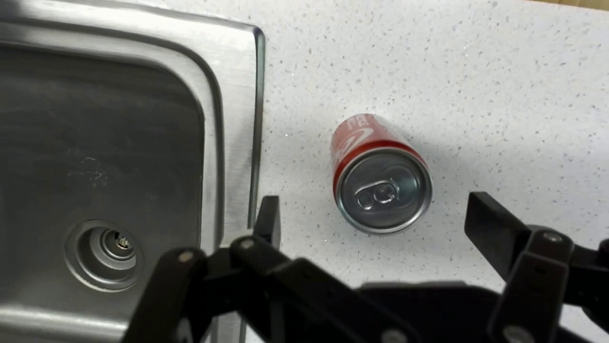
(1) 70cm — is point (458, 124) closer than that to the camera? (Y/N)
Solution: Y
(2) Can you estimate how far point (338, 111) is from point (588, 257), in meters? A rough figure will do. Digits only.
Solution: 0.20
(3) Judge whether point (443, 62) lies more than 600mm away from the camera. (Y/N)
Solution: N
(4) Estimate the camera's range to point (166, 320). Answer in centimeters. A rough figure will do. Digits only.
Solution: 8
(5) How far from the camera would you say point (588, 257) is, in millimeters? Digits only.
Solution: 112
